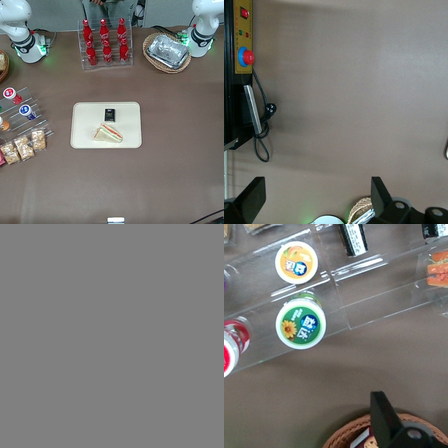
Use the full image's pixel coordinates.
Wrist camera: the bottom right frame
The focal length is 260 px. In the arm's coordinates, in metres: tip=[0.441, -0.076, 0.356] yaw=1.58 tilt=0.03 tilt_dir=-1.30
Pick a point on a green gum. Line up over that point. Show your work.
Green gum: pixel (302, 322)
Going straight down, the gripper lands at: (307, 336)
Error right in the image: about -0.005 m
Error up in the image: about 0.016 m
Image right, in the arm's axes = (cos(yaw), sin(yaw)) = (cos(1.58), sin(1.58)) = (-0.009, 1.000)
Image up, in the arm's axes = (-sin(yaw), cos(yaw)) = (-1.000, -0.009)
Move = error right * image right + error up * image up = -0.005 * (-0.009, 1.000) + 0.016 * (-1.000, -0.009) = (-0.016, -0.005) m
Goal = tip + move = (0.441, -0.076) + (-0.016, -0.005) = (0.425, -0.081) m
Distance to move = sqrt((-0.016)^2 + (-0.005)^2) = 0.017 m
Lined up before moving (within 0.02 m)? 0.017 < 0.02, so yes
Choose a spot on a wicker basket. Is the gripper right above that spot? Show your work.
Wicker basket: pixel (364, 440)
Going straight down, the gripper lands at: (307, 336)
Error right in the image: about 0.093 m
Error up in the image: about -0.243 m
Image right, in the arm's axes = (cos(yaw), sin(yaw)) = (cos(1.58), sin(1.58)) = (-0.009, 1.000)
Image up, in the arm's axes = (-sin(yaw), cos(yaw)) = (-1.000, -0.009)
Move = error right * image right + error up * image up = 0.093 * (-0.009, 1.000) + (-0.243) * (-1.000, -0.009) = (0.242, 0.095) m
Goal = tip + move = (0.441, -0.076) + (0.242, 0.095) = (0.683, 0.019) m
Distance to move = sqrt(0.242^2 + 0.095^2) = 0.260 m
Lined up (within 0.02 m)? 0.260 >= 0.02, so no
